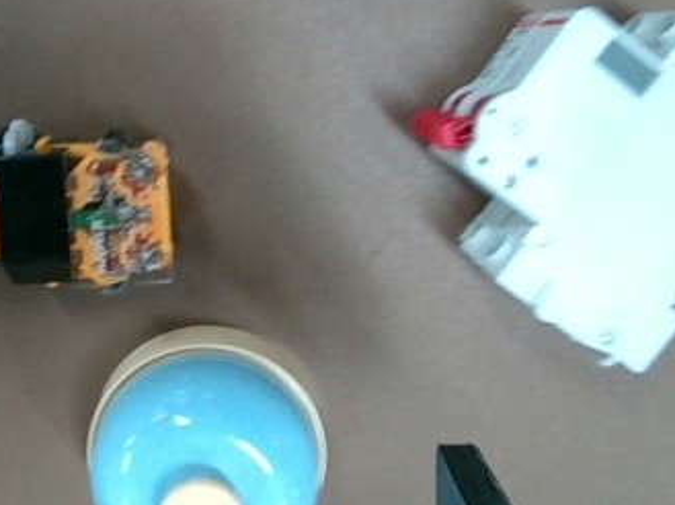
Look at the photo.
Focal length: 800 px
**Question:** Work out how far left or right the white breaker at pixel (622, 146) is from the claw. No need to be exact.
**Answer:** 4 inches to the right

**Question:** In camera terms, does the TCP go up or down to point at the white breaker at pixel (622, 146)?
**Answer:** up

